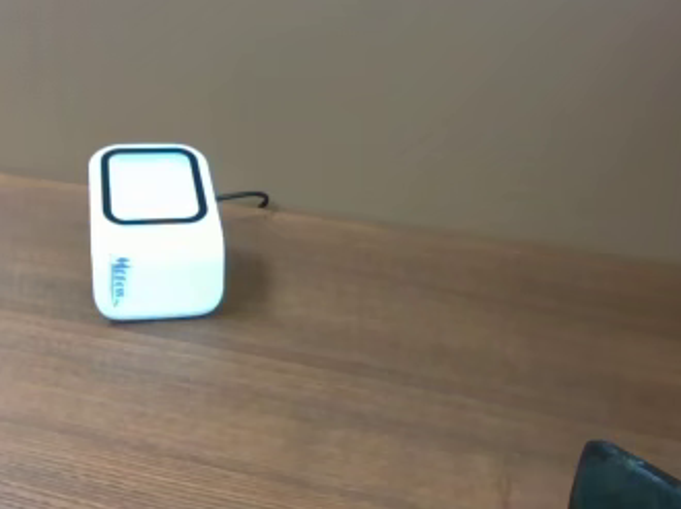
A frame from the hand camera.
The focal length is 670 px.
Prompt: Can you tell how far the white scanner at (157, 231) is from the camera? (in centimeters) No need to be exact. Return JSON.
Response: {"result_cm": 45}

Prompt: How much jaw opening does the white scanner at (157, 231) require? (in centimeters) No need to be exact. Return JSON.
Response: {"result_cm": 9}

